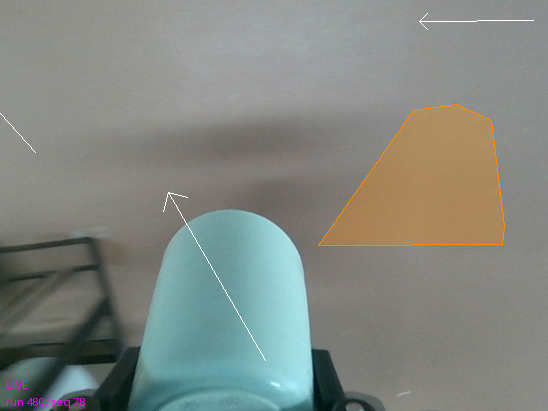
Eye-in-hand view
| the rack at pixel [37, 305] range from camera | 0.376m |
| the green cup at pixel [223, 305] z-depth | 0.138m |
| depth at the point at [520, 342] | 0.406m |
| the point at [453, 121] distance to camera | 0.341m |
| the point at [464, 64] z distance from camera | 0.328m |
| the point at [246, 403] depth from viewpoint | 0.115m |
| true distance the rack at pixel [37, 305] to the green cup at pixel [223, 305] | 0.326m |
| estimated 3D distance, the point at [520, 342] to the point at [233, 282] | 0.385m |
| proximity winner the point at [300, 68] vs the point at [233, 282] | The point at [233, 282] |
